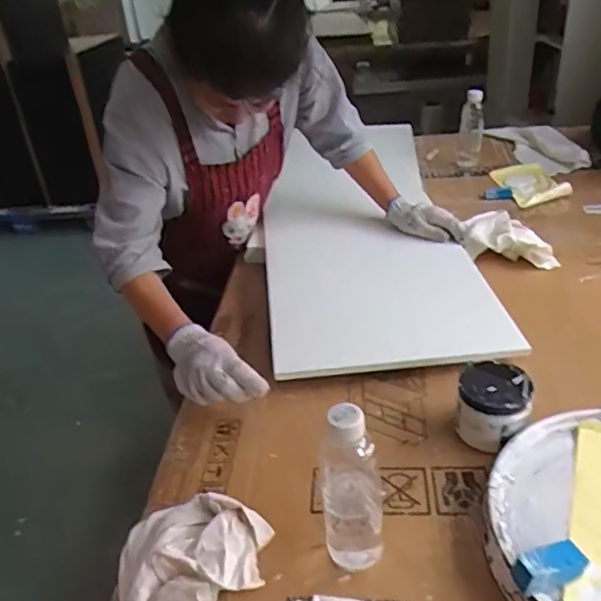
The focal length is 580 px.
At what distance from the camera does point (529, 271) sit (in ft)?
3.186

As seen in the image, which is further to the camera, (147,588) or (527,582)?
(147,588)

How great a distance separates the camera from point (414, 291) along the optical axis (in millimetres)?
1090

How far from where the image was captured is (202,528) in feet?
1.877

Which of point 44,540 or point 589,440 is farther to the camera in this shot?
point 44,540

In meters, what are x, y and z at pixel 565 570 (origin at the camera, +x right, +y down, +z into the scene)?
(0.229, 0.233, 0.498)

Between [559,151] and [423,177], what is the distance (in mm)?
310

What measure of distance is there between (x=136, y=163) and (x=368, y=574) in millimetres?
601

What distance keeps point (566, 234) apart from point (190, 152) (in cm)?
71.6

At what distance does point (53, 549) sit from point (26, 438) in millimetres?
306

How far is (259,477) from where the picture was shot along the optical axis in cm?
67.5

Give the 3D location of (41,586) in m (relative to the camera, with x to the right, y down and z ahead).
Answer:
(-0.670, 0.740, 1.491)

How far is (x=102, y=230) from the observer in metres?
0.834

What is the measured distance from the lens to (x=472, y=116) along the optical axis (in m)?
1.287

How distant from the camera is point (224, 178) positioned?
2.976ft

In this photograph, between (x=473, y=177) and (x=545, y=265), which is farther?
(x=473, y=177)

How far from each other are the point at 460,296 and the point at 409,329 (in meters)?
0.135

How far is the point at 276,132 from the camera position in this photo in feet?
3.065

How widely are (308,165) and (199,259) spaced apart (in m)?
0.268

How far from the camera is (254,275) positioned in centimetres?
99.2

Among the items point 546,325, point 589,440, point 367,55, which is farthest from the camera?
point 367,55

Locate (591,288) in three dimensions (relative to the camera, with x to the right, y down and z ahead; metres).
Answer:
(0.462, -0.020, 0.916)

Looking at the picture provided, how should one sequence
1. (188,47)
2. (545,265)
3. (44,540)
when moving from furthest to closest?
(44,540) > (545,265) > (188,47)
